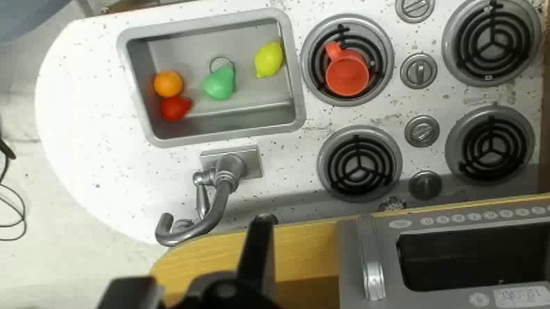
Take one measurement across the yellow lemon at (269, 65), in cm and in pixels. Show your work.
Real span ≈ 4.9 cm
Opposite edges: (269, 43), (269, 77)
Apparent span = 77 - 43 = 34 px
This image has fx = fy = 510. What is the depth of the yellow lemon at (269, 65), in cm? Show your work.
Depth = focal length · real span / apparent span = 510 · 4.9 / 34 = 73.5 cm
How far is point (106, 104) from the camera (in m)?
0.76
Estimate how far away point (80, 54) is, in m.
0.73
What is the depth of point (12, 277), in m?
1.60
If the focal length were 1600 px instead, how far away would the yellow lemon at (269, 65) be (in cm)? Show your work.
Depth = focal length · real span / apparent span = 1600 · 4.9 / 34 = 230.6 cm
